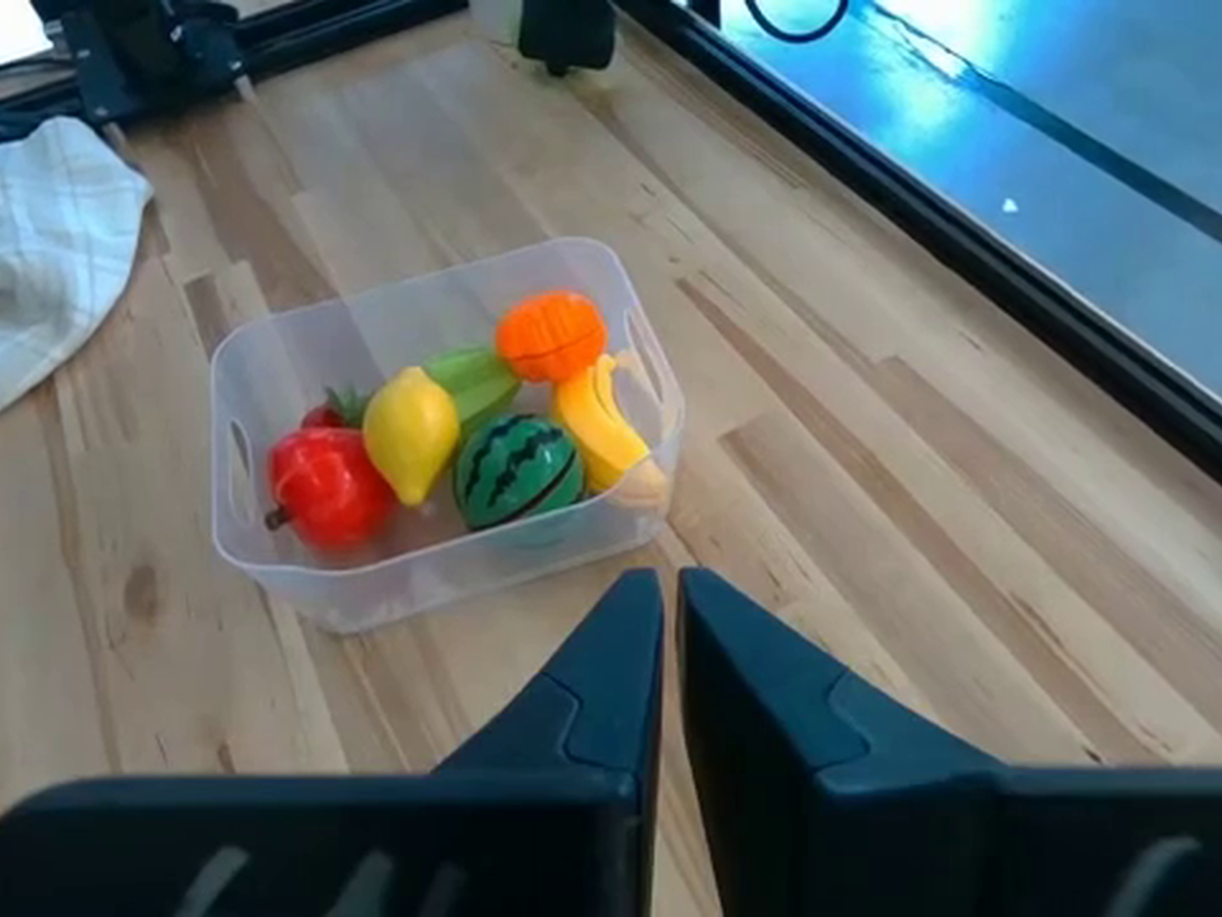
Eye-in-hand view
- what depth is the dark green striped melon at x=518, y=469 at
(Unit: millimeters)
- 365 mm
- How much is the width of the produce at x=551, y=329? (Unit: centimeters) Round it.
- 5 cm
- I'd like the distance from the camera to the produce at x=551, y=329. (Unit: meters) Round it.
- 0.40 m
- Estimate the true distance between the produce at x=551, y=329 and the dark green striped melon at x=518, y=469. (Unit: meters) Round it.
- 0.08 m
